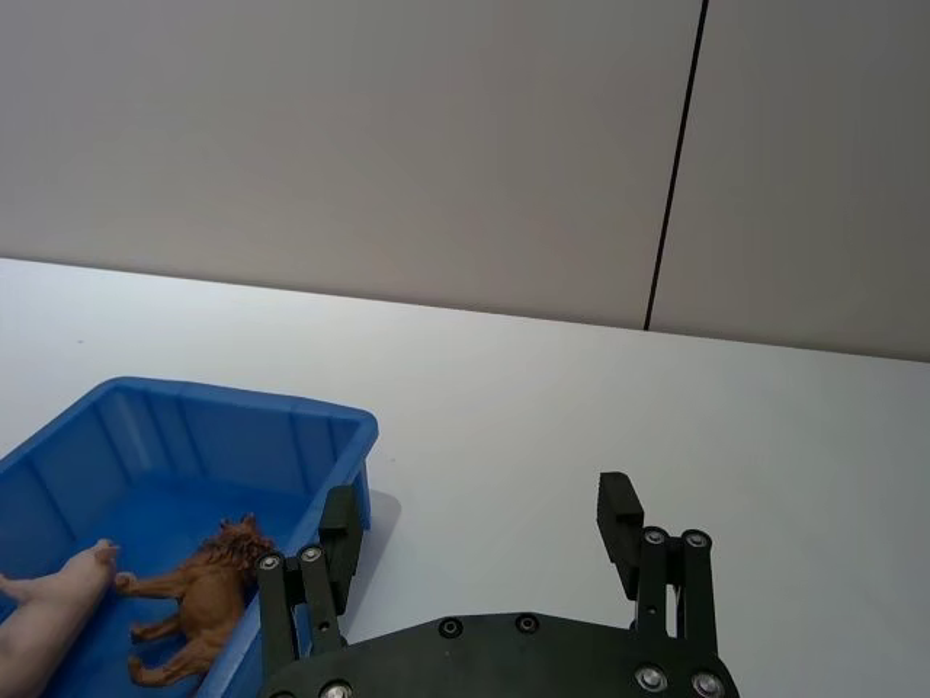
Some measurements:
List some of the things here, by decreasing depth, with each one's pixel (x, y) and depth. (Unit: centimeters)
1. blue plastic bin: [151, 467], 36.4 cm
2. brown lion figurine: [209, 588], 26.7 cm
3. pink pig figurine: [51, 611], 25.7 cm

